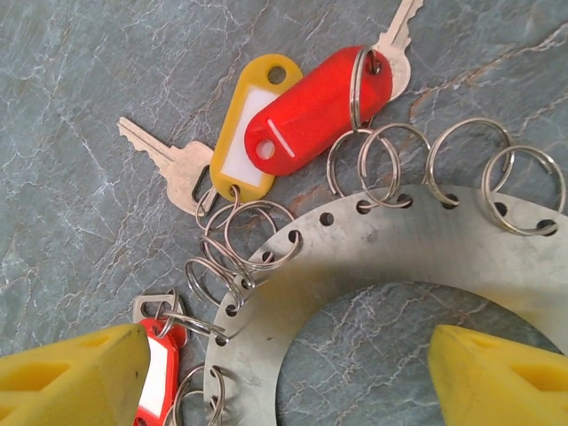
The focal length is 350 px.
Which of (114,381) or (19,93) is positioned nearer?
(114,381)

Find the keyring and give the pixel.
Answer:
[372,239]

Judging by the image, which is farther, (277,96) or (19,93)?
(19,93)

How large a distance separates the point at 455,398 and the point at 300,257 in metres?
0.055

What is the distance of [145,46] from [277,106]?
0.065m

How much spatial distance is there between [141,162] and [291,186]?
0.062 m

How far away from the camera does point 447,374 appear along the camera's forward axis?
0.083 metres

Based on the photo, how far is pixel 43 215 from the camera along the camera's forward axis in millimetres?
151

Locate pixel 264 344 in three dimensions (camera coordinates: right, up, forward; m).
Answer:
(-0.008, -0.045, 0.116)

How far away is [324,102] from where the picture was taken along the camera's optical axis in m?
0.101

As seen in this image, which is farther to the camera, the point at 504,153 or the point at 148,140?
the point at 148,140

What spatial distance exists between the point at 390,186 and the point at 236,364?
79 millimetres

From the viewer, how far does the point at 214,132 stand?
12.2cm

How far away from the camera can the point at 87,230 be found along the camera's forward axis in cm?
14.3

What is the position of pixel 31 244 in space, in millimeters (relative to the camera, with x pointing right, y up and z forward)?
(-115, -15, 154)

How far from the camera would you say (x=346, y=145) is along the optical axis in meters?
0.107

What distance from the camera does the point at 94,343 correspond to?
7.8cm

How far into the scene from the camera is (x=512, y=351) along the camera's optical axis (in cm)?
7.4
